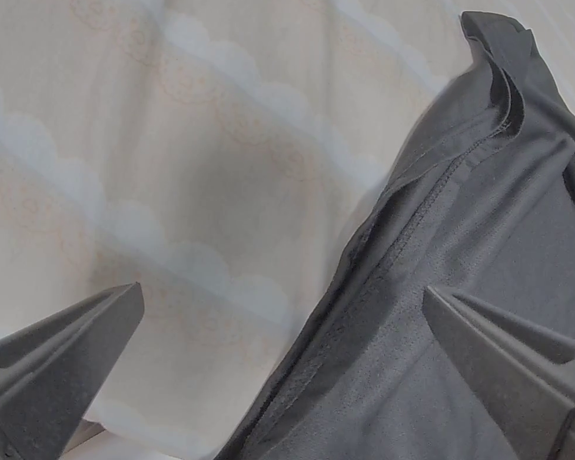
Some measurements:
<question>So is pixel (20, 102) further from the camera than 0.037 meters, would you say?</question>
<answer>yes</answer>
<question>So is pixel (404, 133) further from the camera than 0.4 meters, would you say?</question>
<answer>no</answer>
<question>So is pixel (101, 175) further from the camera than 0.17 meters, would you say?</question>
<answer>no</answer>
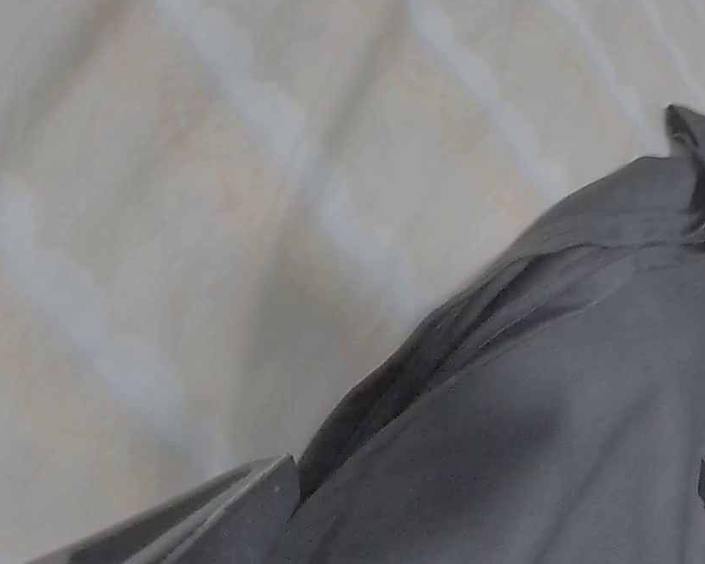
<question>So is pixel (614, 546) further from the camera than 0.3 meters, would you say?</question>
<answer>no</answer>
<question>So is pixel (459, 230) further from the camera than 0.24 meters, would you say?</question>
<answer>no</answer>
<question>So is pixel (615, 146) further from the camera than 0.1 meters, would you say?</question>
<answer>yes</answer>
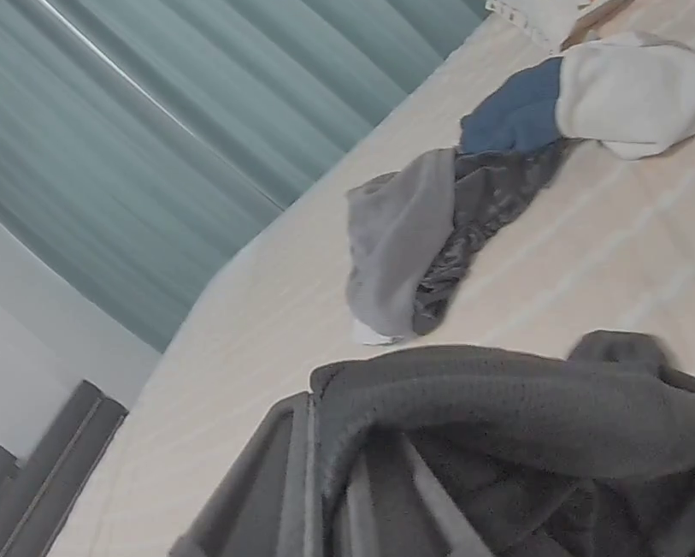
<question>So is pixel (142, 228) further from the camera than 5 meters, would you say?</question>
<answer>no</answer>
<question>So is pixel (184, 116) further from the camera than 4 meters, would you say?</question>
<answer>no</answer>
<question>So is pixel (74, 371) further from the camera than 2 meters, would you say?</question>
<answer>yes</answer>
